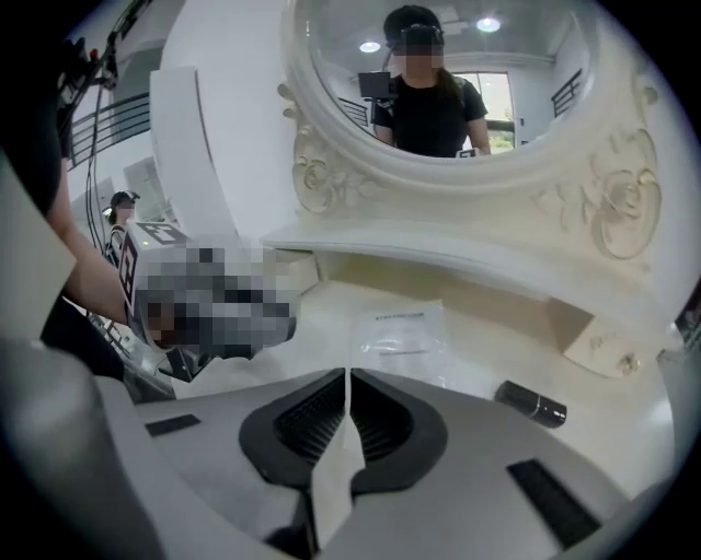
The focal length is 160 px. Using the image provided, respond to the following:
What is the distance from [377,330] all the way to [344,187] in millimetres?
267

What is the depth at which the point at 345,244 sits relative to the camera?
21.5 centimetres

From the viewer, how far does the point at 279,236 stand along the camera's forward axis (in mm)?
312

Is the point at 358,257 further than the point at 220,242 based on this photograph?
No

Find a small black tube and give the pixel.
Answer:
[530, 405]

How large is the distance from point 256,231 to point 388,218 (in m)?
0.659

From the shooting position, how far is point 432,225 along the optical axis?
238 mm

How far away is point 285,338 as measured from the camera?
113 mm

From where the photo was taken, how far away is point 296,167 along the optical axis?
318 mm

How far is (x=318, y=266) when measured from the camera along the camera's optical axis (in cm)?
30.5

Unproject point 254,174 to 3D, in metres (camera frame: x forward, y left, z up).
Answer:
(0.484, 0.344, 0.398)

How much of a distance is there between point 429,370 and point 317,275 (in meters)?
0.241

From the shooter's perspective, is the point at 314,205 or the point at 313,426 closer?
the point at 313,426

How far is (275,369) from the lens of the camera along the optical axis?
17.8 cm

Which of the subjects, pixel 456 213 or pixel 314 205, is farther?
pixel 314 205

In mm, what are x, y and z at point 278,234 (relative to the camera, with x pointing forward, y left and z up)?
(334, 154, 108)

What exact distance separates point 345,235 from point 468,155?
0.209 m

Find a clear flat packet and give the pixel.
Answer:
[401,333]

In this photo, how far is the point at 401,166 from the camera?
0.669 feet
